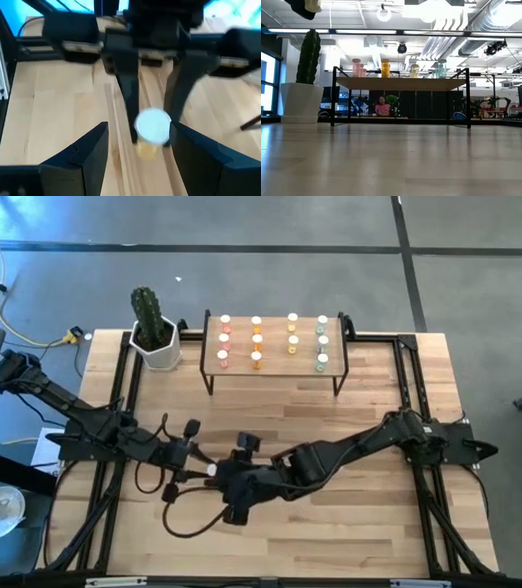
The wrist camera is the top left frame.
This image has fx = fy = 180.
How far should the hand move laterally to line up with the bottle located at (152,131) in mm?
right: 10
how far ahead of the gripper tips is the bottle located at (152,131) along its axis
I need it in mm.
21
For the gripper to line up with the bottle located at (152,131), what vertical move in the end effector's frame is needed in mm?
down: 15
